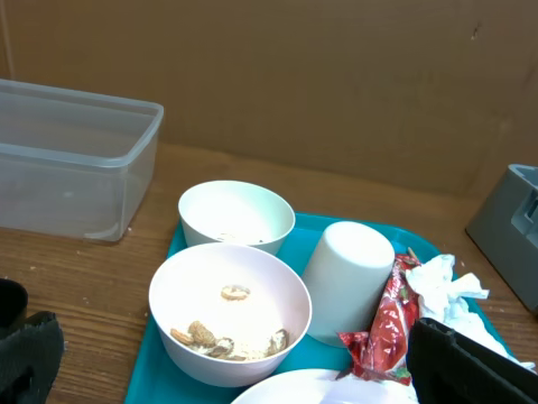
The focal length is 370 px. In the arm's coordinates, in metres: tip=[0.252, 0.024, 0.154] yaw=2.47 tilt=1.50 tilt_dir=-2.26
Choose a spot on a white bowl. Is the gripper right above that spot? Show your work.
White bowl: pixel (211, 265)
Going straight down, the gripper lands: below the image
Offset right in the image ~ 0.000 m
Offset up in the image ~ 0.176 m
Image right, in the arm's axes = (cos(yaw), sin(yaw)) = (cos(2.47), sin(2.47)) = (-0.783, 0.622)
Image up, in the arm's axes = (-sin(yaw), cos(yaw)) = (-0.622, -0.783)
Move = offset right * image right + offset up * image up = 0.000 * (-0.783, 0.622) + 0.176 * (-0.622, -0.783) = (-0.109, -0.138) m
New position = tip + move = (0.252, 0.024) + (-0.109, -0.138) = (0.143, -0.114) m
Length of the move = sqrt((-0.109)**2 + (-0.138)**2) = 0.176 m
Lined up (within 0.02 m)? 0.176 >= 0.02, so no
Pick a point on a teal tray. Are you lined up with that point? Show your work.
Teal tray: pixel (161, 385)
Going straight down, the gripper lands: below the image
Offset right in the image ~ -0.023 m
Offset up in the image ~ 0.087 m
Image right, in the arm's axes = (cos(yaw), sin(yaw)) = (cos(2.47), sin(2.47)) = (-0.783, 0.622)
Image up, in the arm's axes = (-sin(yaw), cos(yaw)) = (-0.622, -0.783)
Move = offset right * image right + offset up * image up = -0.023 * (-0.783, 0.622) + 0.087 * (-0.622, -0.783) = (-0.036, -0.082) m
New position = tip + move = (0.252, 0.024) + (-0.036, -0.082) = (0.216, -0.058) m
Length of the move = sqrt((-0.036)**2 + (-0.082)**2) = 0.090 m
Lined up (within 0.02 m)? 0.090 >= 0.02, so no
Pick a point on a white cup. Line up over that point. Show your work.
White cup: pixel (349, 269)
Going straight down, the gripper lands: below the image
Offset right in the image ~ 0.103 m
Offset up in the image ~ 0.148 m
Image right, in the arm's axes = (cos(yaw), sin(yaw)) = (cos(2.47), sin(2.47)) = (-0.783, 0.622)
Image up, in the arm's axes = (-sin(yaw), cos(yaw)) = (-0.622, -0.783)
Move = offset right * image right + offset up * image up = 0.103 * (-0.783, 0.622) + 0.148 * (-0.622, -0.783) = (-0.173, -0.052) m
New position = tip + move = (0.252, 0.024) + (-0.173, -0.052) = (0.079, -0.028) m
Length of the move = sqrt((-0.173)**2 + (-0.052)**2) = 0.181 m
Lined up to begin with (within 0.02 m)? 0.181 >= 0.02, so no
